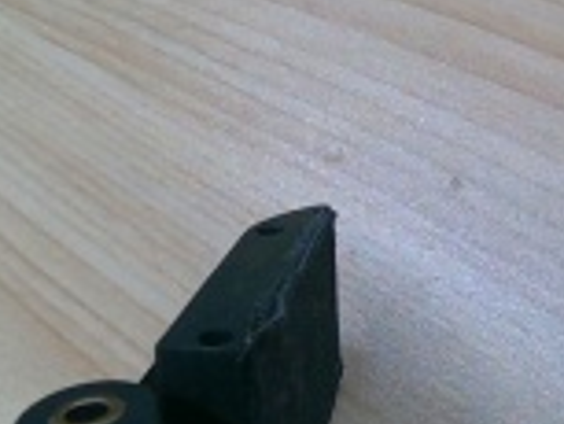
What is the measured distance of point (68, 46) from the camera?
0.151m

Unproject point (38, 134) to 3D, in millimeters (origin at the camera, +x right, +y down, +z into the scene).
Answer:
(-37, -12, 141)

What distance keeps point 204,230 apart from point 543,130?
0.054m

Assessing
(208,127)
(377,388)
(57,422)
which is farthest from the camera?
(208,127)

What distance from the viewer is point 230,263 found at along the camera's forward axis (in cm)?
8.3

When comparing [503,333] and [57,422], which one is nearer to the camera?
[57,422]

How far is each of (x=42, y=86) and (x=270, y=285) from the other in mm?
84

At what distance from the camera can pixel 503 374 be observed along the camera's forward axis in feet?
0.337

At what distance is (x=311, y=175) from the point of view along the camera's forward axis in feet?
0.415

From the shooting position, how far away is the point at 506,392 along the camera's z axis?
0.101 metres

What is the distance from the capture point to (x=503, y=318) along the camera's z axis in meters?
0.107

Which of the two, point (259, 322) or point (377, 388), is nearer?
point (259, 322)

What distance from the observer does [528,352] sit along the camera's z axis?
104mm

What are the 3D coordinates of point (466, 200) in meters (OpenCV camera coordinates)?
(0.028, -0.002, 0.118)

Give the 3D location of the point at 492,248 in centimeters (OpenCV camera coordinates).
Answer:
(3.0, 0.5, 11.3)

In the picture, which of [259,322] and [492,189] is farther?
[492,189]

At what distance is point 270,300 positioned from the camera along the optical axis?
0.245ft

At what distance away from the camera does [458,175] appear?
0.121 m

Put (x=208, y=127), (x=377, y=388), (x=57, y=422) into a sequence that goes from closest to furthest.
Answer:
(x=57, y=422) → (x=377, y=388) → (x=208, y=127)

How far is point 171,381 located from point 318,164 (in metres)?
0.063

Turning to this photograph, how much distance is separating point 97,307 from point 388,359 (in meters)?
0.042
